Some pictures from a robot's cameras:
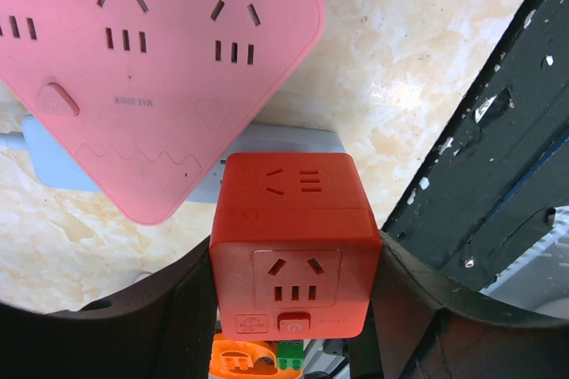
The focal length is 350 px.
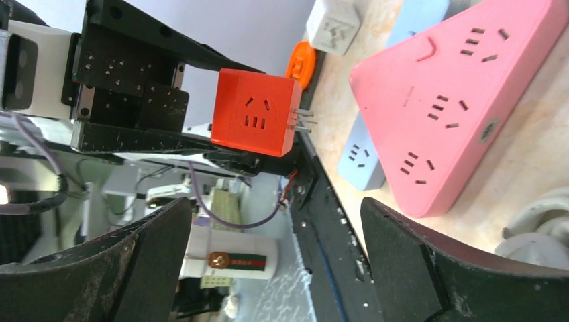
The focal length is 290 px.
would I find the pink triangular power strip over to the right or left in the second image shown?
Right.
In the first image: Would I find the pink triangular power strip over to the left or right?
Left.
